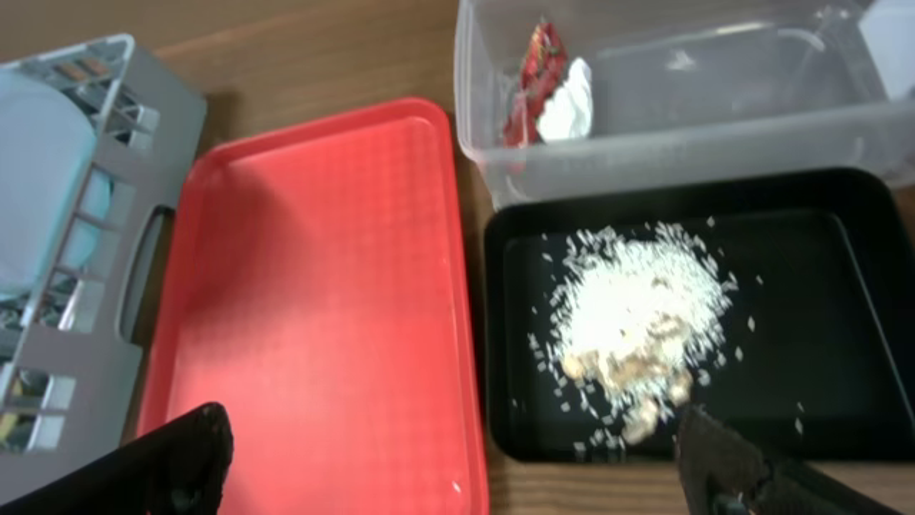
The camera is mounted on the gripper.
Lateral shift needed to align the end effector with the black tray at <808, 233> in centimeters? No need to be exact. 26 right
The red tray at <312, 331>, left or right of the fingertips, and how much in centimeters? No need to be exact. 12 left
how far forward along the approach axis is the black tray at <808, 233> relative to the finger tips
(Unit: centimeters) No need to be exact. Leave out the unit. 24
how far do the fingers have to go forward to get to the red tray at <312, 331>
(Unit: centimeters) No need to be exact. Leave out the unit. 27
